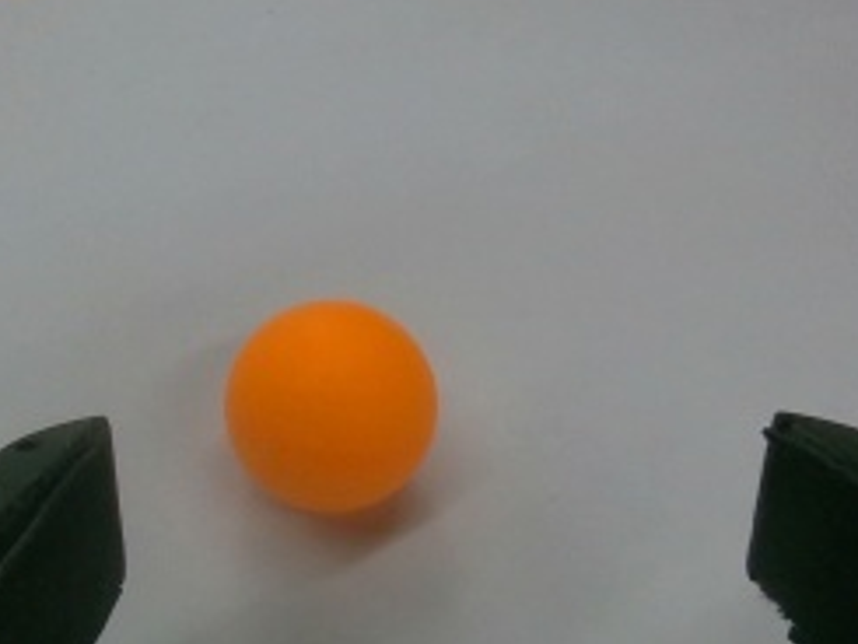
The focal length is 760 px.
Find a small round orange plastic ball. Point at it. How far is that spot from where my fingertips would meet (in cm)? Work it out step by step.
Where the fingertips would meet: at (425, 456), depth ≈ 11.4 cm
Small round orange plastic ball: at (330, 393), depth ≈ 13.0 cm
Forward = object depth - fingertip depth = 13.0 - 11.4 = 1.6 cm
Right of the fingertips ≈ -1.5 cm
Down from the fingertips ≈ -1.0 cm
Total distance = √(forward² + right² + down²) = √(1.6² + (-1.5)² + (-1.0)²) = 2.4 cm
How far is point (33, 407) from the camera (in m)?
0.16
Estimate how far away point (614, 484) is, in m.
0.17
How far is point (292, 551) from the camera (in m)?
0.15
